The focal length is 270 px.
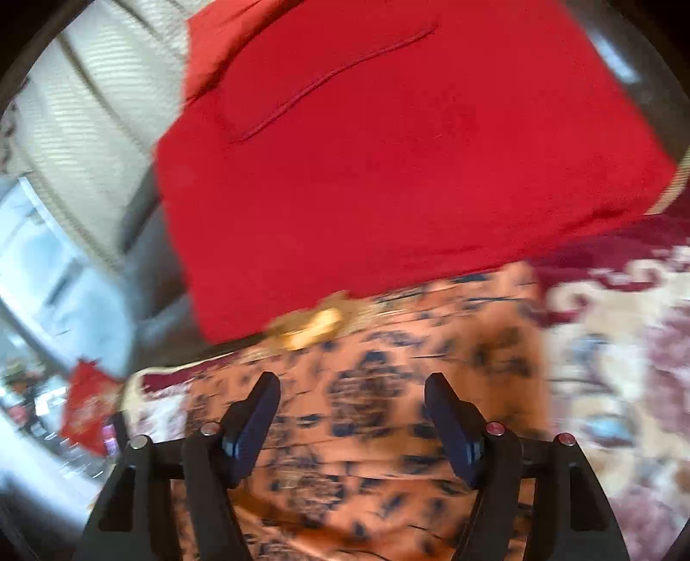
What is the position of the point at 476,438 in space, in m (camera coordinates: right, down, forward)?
(0.038, 0.039, 0.063)

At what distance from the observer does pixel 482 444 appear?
61 mm

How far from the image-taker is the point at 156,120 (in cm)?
51.9

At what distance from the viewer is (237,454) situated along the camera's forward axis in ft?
0.21

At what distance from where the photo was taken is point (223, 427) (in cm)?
7.0

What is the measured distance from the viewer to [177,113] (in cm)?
52.0

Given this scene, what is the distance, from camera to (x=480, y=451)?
6.0 centimetres

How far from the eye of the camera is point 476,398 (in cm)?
13.5

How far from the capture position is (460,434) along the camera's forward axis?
0.07 meters

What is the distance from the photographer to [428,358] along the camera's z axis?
0.17 meters
